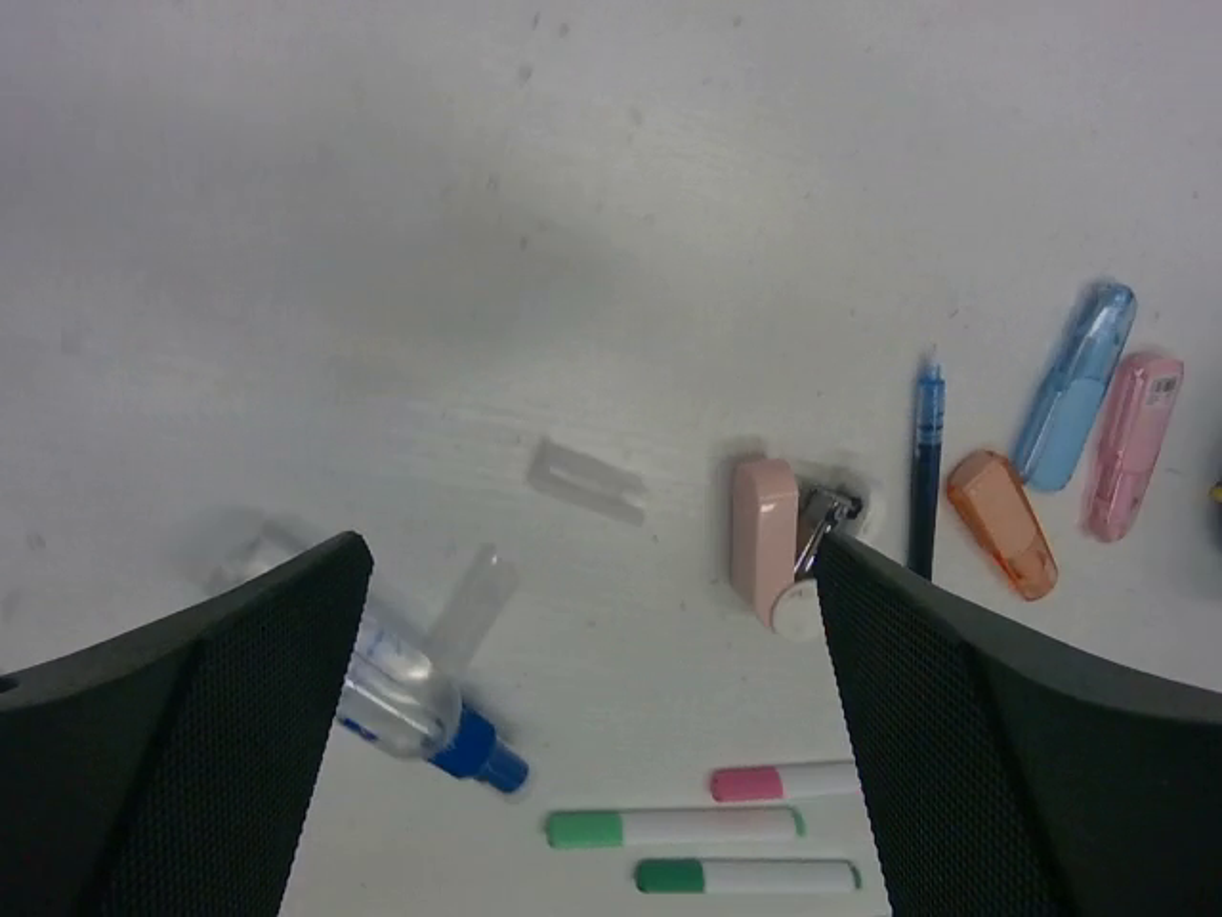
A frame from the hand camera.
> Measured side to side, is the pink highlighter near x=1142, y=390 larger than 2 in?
no
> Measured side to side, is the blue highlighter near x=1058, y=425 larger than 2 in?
no
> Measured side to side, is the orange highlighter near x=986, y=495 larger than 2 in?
no
